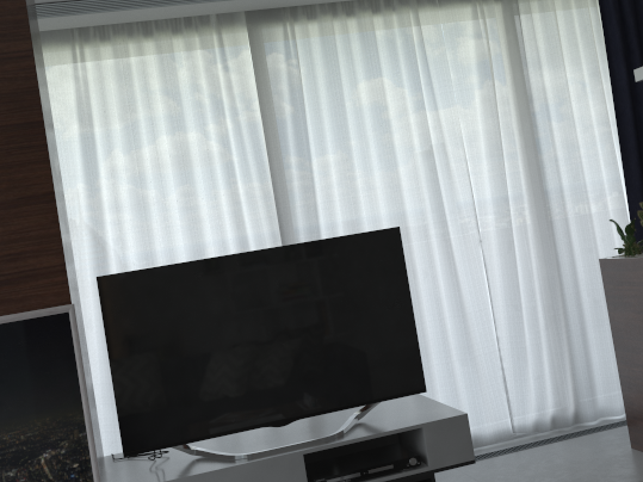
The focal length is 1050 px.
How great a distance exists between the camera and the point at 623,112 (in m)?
6.00

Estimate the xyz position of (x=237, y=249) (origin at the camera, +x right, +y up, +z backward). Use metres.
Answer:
(-0.44, -0.04, -5.67)

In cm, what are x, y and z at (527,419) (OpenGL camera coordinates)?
(116, -100, -589)

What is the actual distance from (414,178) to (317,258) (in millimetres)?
1597

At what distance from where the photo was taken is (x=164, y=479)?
161 inches

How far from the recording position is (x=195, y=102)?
5.66 m

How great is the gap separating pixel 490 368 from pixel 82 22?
2841 millimetres

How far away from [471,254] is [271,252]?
1.86 m

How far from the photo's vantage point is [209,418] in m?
4.27

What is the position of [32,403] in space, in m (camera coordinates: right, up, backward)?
(-1.03, -0.58, -3.99)

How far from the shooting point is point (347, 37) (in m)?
5.77

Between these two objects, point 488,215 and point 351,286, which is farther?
point 488,215

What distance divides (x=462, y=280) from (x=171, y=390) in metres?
2.17

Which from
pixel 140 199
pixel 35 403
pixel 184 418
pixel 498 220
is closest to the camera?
pixel 35 403

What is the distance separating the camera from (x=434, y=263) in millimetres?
5836

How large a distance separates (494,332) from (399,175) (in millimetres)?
1029

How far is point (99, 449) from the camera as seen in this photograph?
4.52 meters

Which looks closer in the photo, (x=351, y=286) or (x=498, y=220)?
(x=351, y=286)

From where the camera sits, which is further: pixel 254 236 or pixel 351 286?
pixel 254 236

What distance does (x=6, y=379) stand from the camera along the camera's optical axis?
3.98m

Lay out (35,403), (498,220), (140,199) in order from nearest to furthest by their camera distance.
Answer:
(35,403) → (140,199) → (498,220)

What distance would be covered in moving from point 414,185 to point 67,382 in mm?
2448

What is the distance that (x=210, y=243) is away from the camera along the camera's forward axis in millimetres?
5685
